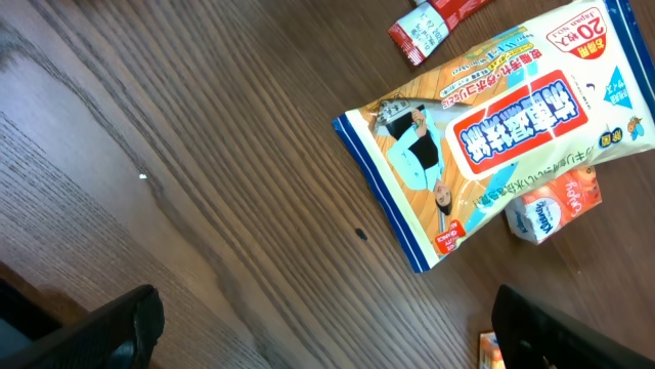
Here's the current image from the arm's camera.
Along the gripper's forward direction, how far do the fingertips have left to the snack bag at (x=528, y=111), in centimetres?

Approximately 16.2 centimetres.

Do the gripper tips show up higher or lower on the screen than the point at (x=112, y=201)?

Lower.

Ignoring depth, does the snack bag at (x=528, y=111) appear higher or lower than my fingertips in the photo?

Higher.

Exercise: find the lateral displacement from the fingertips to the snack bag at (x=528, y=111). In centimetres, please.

14.2 centimetres to the right.

